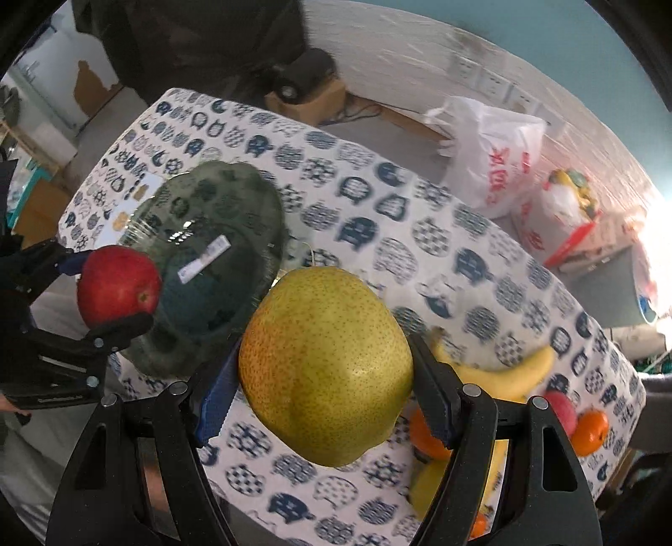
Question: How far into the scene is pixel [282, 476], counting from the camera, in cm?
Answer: 19.0

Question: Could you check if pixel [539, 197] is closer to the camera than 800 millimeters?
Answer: Yes

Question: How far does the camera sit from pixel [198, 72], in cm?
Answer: 48.5

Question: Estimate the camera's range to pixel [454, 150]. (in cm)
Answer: 55.9

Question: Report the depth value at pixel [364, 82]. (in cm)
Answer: 70.4

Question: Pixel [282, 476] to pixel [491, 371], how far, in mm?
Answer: 235

